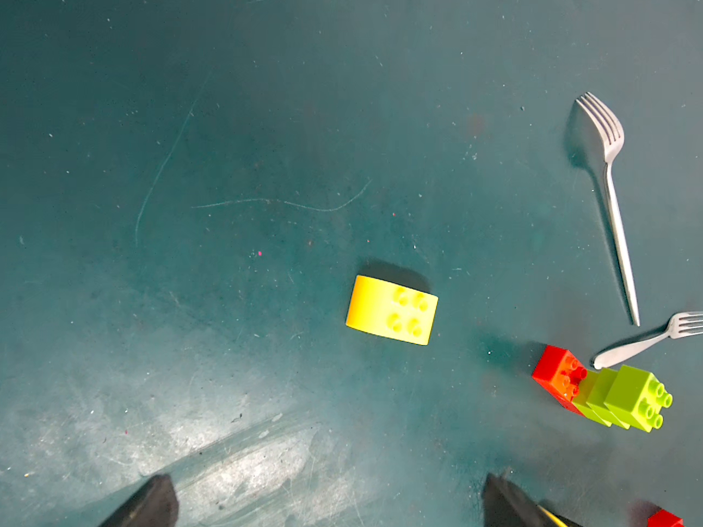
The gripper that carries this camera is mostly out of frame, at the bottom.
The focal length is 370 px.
Is the lime green brick at (637,397) at a distance of less than 40 centimetres from the tips of the gripper fingers? yes
